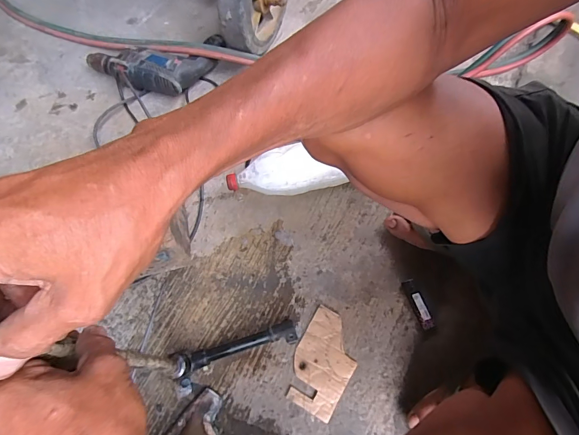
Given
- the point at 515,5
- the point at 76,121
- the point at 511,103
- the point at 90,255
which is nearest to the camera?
the point at 90,255

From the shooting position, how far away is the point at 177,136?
177mm

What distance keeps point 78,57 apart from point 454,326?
3.178 feet

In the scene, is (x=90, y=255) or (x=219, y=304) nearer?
(x=90, y=255)

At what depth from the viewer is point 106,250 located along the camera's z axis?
159mm

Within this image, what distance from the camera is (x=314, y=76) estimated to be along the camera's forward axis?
0.21 meters

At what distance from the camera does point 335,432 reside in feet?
1.72

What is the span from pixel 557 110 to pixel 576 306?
190 millimetres

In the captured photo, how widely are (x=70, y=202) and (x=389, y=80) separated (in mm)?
204

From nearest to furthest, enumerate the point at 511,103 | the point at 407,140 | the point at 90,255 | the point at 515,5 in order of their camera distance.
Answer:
1. the point at 90,255
2. the point at 515,5
3. the point at 407,140
4. the point at 511,103

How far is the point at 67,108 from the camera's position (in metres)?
0.77

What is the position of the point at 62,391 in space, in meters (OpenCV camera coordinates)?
(-0.124, 0.094, 0.190)

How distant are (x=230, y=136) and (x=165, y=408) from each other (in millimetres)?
514

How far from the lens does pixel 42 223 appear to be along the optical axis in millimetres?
148

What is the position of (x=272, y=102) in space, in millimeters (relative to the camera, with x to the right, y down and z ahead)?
(-9, -65, 196)

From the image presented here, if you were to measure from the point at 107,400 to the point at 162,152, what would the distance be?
14.1cm

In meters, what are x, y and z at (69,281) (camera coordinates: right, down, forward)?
(-0.099, 0.028, 0.155)

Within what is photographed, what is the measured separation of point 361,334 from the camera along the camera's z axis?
0.57 m

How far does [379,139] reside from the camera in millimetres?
307

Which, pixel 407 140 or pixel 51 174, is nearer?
pixel 51 174

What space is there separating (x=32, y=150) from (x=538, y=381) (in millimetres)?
909

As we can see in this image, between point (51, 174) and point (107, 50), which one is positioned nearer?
point (51, 174)

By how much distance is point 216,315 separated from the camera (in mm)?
586
